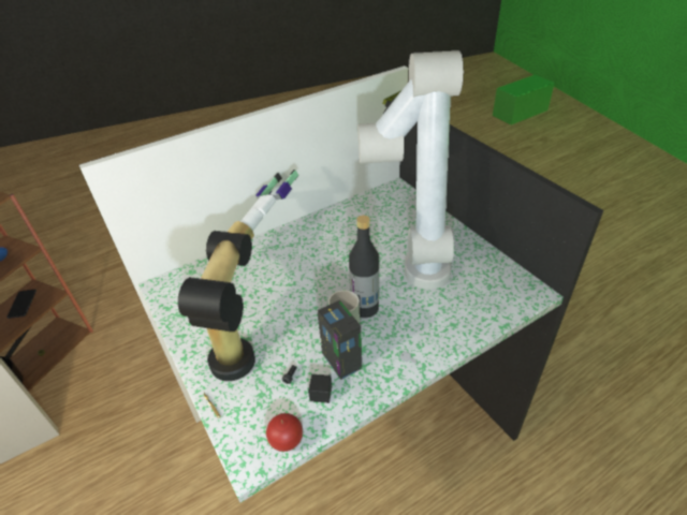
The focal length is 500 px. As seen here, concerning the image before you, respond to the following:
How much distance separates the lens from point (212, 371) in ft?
3.929

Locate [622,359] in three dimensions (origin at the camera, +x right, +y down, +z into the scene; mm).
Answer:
(1170, 431, 2107)

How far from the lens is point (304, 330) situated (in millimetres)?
1305

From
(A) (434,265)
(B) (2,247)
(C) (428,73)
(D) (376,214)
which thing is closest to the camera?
(C) (428,73)

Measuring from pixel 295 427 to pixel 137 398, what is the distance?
129.7cm

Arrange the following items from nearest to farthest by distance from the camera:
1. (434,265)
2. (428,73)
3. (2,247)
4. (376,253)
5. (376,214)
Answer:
(428,73) → (376,253) → (434,265) → (376,214) → (2,247)

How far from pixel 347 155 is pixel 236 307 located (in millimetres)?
732

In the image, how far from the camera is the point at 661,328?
2.219 metres

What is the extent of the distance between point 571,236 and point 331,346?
2.152 feet

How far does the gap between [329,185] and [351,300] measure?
1.654 ft

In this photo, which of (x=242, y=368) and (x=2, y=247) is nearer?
(x=242, y=368)

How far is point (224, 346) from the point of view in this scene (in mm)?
1142

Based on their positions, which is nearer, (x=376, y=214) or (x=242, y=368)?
(x=242, y=368)

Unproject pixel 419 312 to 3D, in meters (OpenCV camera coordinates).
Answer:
(0.201, 0.147, 1.335)

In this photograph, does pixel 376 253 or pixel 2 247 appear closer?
pixel 376 253

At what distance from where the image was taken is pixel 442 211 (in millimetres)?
1298

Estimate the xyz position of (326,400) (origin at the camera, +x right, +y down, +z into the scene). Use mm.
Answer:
(-38, 325, 1136)

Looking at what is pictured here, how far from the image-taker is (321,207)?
1.696 meters

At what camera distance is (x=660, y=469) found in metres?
1.761

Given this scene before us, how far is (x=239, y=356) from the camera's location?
1.195m

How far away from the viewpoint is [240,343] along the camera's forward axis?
118.9 cm

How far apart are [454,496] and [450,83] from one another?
53.44 inches

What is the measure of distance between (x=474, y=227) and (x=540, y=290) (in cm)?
29.1
